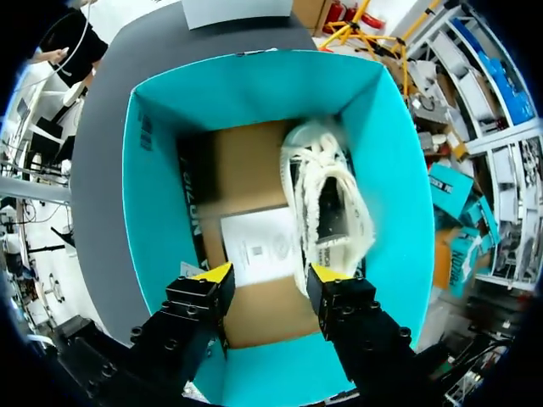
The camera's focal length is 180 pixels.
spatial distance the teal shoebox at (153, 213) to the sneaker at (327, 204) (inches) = 7
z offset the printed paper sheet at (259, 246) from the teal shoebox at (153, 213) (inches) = 5
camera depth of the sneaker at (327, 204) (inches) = 8
